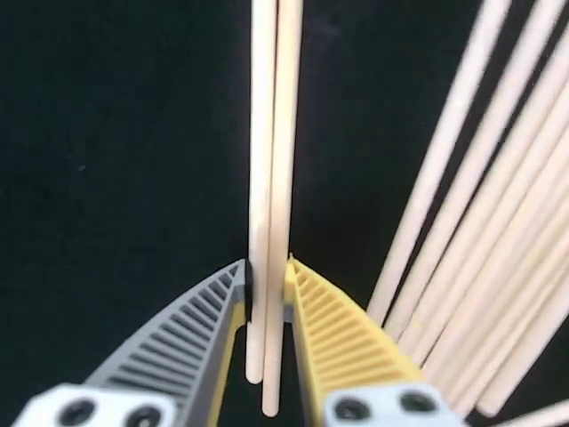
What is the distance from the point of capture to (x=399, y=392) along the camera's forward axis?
0.077m

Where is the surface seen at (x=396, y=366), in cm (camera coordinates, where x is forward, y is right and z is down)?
(8.7, 2.6, 3.4)

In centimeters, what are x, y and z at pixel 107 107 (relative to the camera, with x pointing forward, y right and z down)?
(12.5, -5.1, -3.1)

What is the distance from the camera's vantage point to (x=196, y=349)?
92mm

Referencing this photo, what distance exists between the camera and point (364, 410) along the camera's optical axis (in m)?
0.075

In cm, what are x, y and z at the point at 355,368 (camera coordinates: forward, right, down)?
(8.7, 1.7, 3.4)

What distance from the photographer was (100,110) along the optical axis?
0.125m

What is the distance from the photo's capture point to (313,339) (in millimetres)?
97

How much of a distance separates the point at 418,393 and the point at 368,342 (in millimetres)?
19

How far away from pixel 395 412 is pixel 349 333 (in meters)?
0.026

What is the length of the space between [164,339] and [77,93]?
0.079 m

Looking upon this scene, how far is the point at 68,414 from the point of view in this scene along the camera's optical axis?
0.071 metres

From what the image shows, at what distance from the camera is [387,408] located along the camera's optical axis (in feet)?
0.241

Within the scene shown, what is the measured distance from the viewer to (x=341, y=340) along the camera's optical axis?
96mm

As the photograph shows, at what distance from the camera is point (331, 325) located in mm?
102
